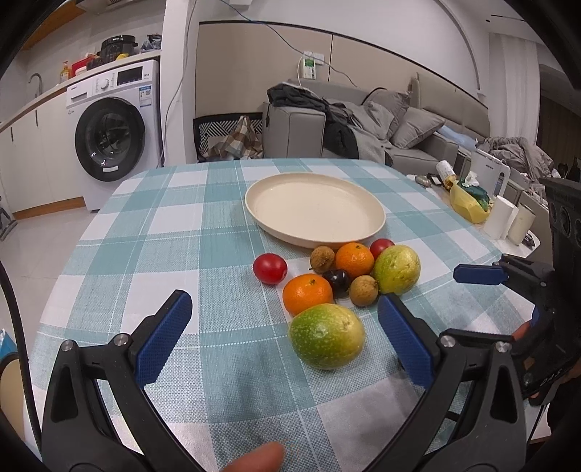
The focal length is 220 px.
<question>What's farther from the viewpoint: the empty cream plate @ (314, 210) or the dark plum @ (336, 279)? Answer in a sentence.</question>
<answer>Measured from the camera, the farther of the empty cream plate @ (314, 210) and the dark plum @ (336, 279) is the empty cream plate.</answer>
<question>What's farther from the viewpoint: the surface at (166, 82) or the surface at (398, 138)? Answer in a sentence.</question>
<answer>Measured from the camera, the farther of the surface at (166, 82) and the surface at (398, 138) is the surface at (398, 138).</answer>
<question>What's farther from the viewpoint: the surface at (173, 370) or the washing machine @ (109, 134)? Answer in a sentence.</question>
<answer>Measured from the camera, the farther of the surface at (173, 370) and the washing machine @ (109, 134) is the washing machine @ (109, 134).</answer>
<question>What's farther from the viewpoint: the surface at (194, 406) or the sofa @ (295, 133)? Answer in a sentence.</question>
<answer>Measured from the camera, the farther of the surface at (194, 406) and the sofa @ (295, 133) is the sofa @ (295, 133).</answer>
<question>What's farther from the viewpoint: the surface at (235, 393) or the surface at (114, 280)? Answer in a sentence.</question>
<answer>Measured from the camera, the farther of the surface at (235, 393) and the surface at (114, 280) is the surface at (114, 280).</answer>
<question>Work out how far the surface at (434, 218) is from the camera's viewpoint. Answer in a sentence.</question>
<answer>Looking through the camera, the surface at (434, 218) is about 34.5 centimetres away.</answer>
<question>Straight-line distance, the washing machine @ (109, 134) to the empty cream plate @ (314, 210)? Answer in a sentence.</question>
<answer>The washing machine @ (109, 134) and the empty cream plate @ (314, 210) are 144.2 centimetres apart.</answer>
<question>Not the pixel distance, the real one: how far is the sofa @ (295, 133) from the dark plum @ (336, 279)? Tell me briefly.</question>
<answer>Straight-line distance, the sofa @ (295, 133) to the dark plum @ (336, 279): 91.6 centimetres.</answer>
